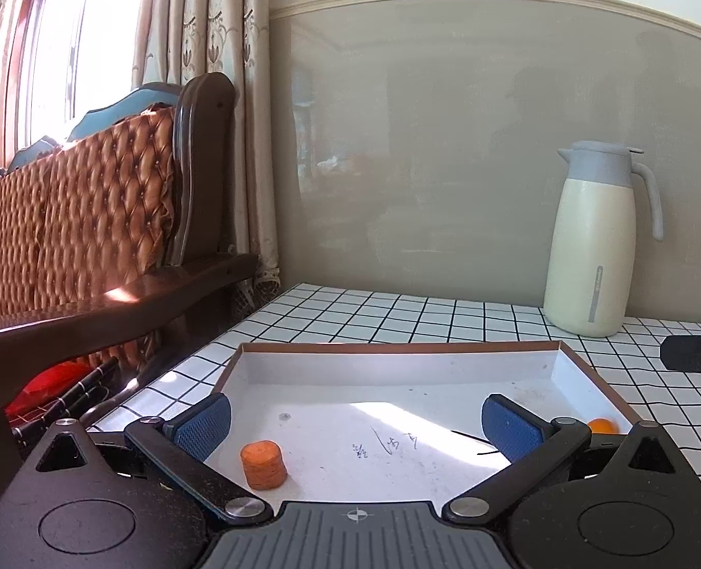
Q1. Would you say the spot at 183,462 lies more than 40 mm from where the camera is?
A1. Yes

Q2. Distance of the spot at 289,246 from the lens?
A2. The depth is 735 mm.

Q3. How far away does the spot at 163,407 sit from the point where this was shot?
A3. 322 mm, roughly.

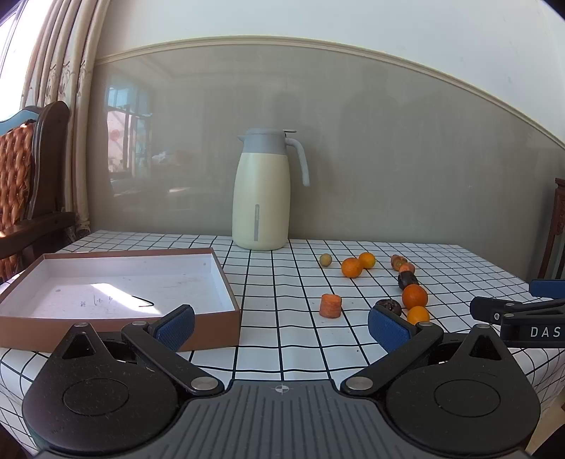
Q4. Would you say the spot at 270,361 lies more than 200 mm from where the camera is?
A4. Yes

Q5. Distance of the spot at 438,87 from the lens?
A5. The depth is 614 mm.

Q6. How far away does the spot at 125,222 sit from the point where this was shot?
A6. 685 mm, roughly.

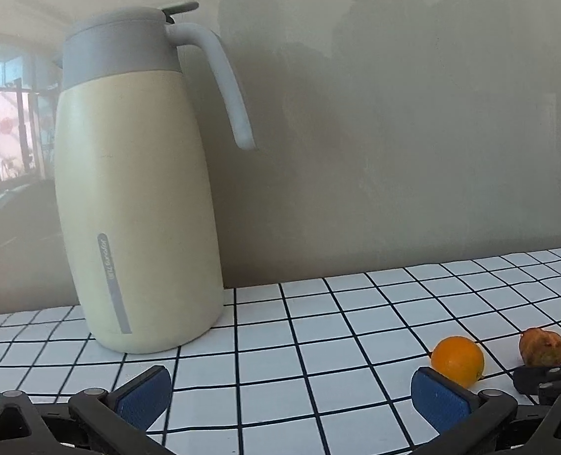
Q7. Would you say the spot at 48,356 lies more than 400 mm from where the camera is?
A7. No

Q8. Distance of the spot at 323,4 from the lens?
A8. The depth is 343 mm.

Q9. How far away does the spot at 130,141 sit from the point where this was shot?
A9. 237 mm, roughly.

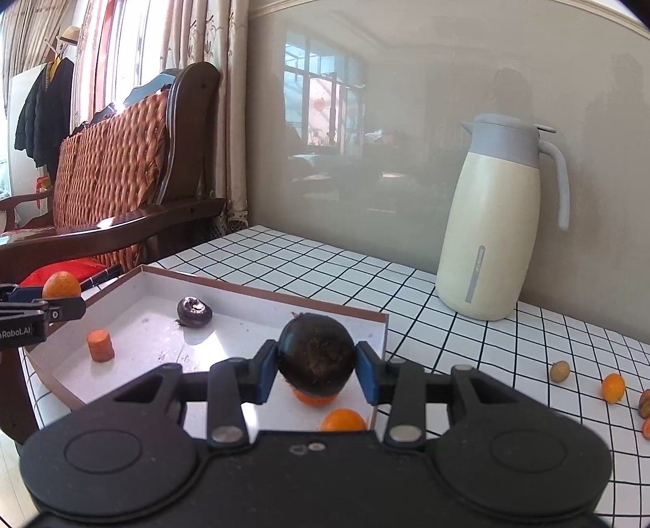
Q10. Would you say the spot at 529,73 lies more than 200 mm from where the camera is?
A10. Yes

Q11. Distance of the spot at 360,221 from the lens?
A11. The depth is 579 mm.

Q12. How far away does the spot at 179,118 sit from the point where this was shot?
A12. 544 mm, roughly.

